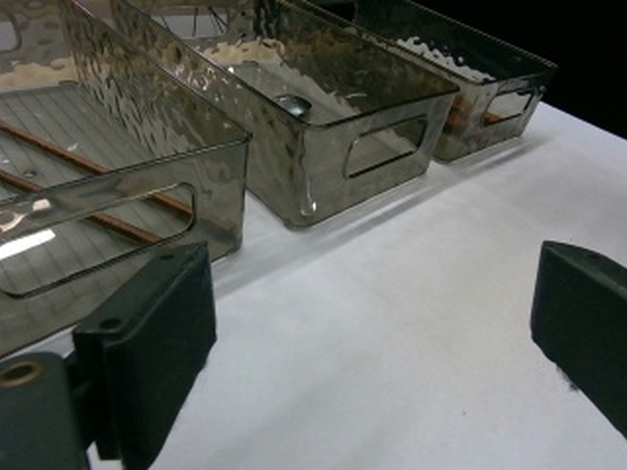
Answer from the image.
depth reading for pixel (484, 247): 0.295 metres
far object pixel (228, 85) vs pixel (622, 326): Pixel (228, 85)
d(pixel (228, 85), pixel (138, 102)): 0.075 metres
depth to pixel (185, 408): 0.184 metres
